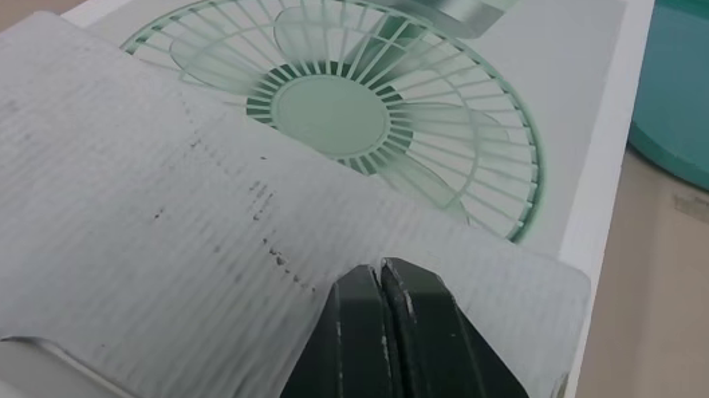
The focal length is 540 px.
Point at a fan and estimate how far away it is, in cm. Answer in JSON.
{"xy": [355, 78], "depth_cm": 14.6}
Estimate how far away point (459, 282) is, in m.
0.10
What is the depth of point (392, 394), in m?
0.07
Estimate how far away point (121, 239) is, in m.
0.10
